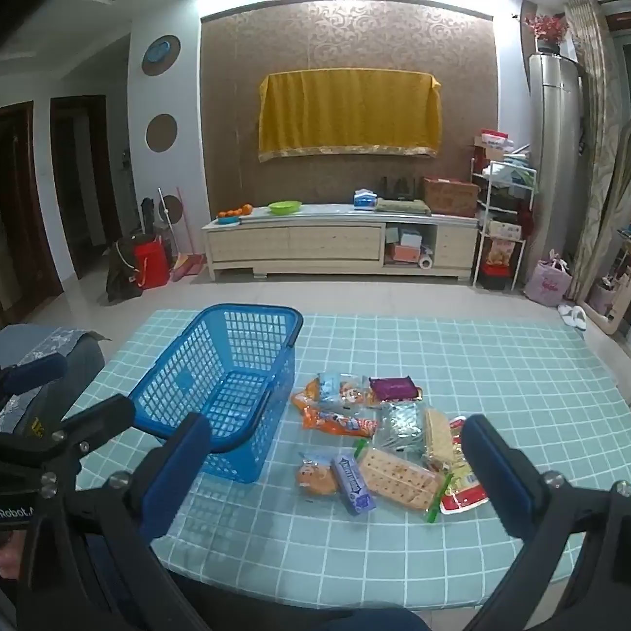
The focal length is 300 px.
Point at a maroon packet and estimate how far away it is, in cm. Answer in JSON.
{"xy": [394, 389], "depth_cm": 44.7}
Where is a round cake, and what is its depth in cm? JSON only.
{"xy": [316, 478], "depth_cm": 32.0}
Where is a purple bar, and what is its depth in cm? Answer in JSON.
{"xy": [353, 484], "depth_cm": 30.7}
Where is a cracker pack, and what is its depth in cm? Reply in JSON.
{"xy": [397, 478], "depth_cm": 32.1}
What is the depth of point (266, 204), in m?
1.852
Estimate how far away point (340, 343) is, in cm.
56.6
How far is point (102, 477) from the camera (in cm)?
28.9
